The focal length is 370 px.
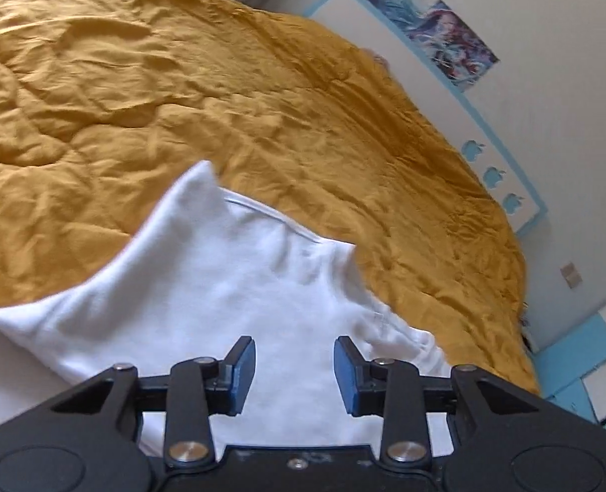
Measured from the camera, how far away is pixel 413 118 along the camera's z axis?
138.4cm

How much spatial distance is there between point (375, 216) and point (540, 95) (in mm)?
1527

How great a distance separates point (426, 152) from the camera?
1.377 m

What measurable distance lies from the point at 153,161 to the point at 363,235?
0.939ft

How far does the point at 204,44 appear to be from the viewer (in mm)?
638

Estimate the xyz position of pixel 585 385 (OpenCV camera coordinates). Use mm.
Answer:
(1509, 731, 1460)

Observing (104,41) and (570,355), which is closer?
(104,41)

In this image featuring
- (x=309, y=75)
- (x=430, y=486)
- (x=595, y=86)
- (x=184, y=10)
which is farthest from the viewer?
(x=595, y=86)

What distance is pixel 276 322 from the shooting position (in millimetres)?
280

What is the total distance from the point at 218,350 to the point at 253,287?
0.076 metres

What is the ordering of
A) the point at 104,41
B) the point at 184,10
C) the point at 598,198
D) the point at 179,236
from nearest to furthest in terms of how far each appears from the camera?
the point at 179,236 < the point at 104,41 < the point at 184,10 < the point at 598,198

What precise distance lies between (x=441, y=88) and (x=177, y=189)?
5.453ft

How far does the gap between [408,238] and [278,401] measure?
60.9 cm

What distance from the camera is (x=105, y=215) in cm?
22.6

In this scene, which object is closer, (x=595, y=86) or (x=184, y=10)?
(x=184, y=10)

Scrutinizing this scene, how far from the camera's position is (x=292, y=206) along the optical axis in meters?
0.417

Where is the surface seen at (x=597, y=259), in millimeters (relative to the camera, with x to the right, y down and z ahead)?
(1721, 68, 1675)

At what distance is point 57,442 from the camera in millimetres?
51

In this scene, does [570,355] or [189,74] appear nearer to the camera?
[189,74]

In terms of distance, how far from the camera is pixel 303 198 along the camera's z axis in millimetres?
436

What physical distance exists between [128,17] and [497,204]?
1.634 meters

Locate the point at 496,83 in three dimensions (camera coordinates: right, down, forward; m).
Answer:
(0.946, -0.801, 1.525)

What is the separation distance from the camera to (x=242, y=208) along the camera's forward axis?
0.348 meters
